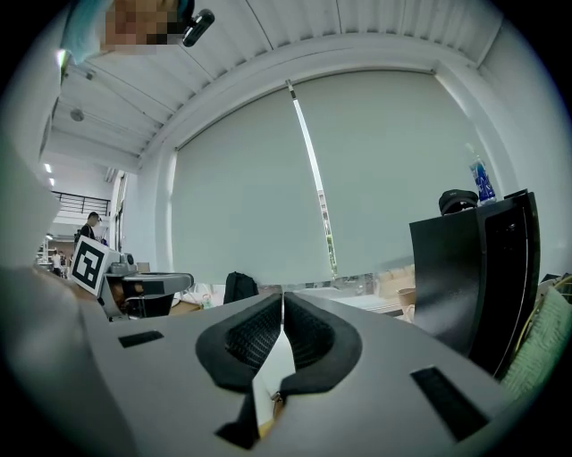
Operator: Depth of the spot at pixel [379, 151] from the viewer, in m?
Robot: 0.732 m.
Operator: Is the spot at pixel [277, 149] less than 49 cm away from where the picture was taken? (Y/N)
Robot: N
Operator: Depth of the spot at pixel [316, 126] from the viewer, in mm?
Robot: Roughly 885 mm from the viewpoint.
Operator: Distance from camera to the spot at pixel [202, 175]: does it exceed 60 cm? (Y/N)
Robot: Y
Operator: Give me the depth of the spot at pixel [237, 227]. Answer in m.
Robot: 1.038 m from the camera.
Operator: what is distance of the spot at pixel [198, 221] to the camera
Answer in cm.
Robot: 120.0 cm or so.
